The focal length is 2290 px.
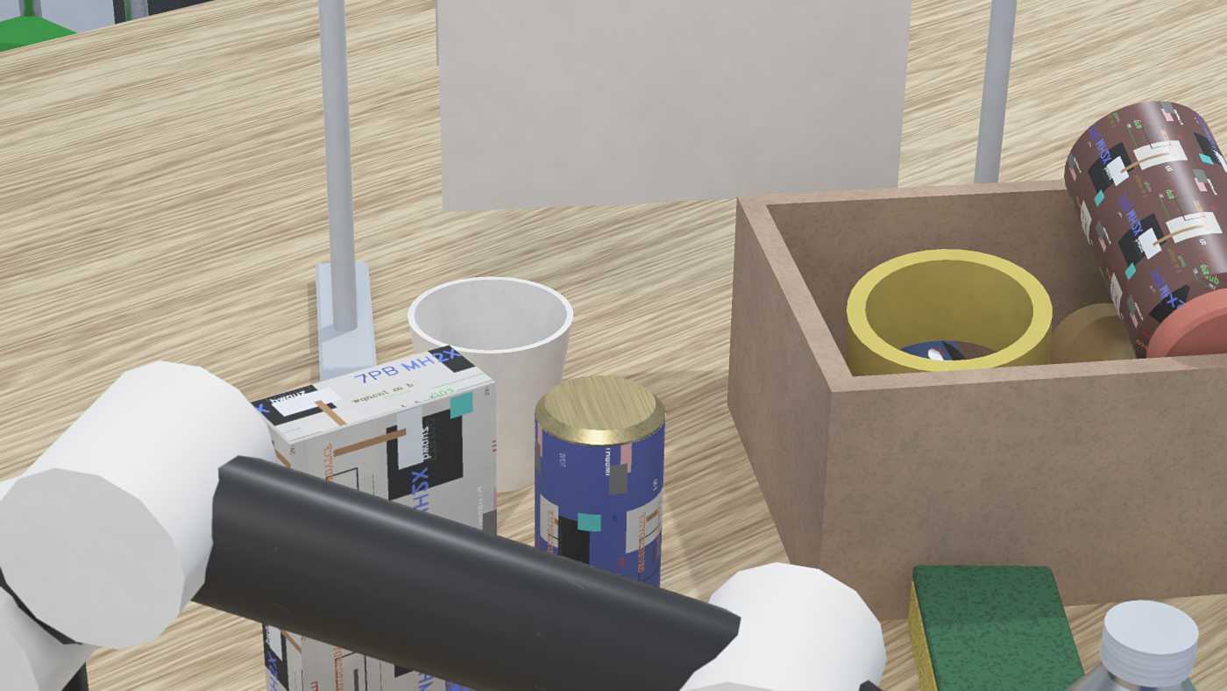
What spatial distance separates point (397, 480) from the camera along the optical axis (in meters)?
0.888

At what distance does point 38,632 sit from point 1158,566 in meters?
0.552

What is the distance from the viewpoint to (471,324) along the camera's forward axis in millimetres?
1142

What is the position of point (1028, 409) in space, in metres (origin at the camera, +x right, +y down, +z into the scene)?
(0.179, 0.027, 0.988)

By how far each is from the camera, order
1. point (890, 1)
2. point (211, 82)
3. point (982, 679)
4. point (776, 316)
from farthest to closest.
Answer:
point (211, 82)
point (890, 1)
point (776, 316)
point (982, 679)

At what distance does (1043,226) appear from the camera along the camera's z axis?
1164 mm

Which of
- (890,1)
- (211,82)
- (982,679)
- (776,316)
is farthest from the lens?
(211,82)

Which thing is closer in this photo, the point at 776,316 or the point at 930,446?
the point at 930,446

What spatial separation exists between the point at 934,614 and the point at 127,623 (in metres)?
0.425

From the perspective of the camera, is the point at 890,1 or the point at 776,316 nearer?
the point at 776,316

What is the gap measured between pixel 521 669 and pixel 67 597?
132mm

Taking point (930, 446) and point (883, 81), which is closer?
point (930, 446)

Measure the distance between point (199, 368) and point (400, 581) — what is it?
90mm

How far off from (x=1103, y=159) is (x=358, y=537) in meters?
0.533

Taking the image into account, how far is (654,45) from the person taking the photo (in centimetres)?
117.8

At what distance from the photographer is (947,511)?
100.7 centimetres

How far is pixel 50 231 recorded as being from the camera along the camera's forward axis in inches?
53.89

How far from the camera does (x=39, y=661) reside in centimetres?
67.7

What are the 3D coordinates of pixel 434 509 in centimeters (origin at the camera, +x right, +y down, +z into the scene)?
(-7.1, 6.5, 90.5)

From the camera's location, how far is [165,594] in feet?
2.117

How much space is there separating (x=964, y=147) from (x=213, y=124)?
495 millimetres

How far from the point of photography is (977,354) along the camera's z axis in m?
1.194

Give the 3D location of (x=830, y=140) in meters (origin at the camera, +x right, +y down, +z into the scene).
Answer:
(0.115, -0.108, 1.214)
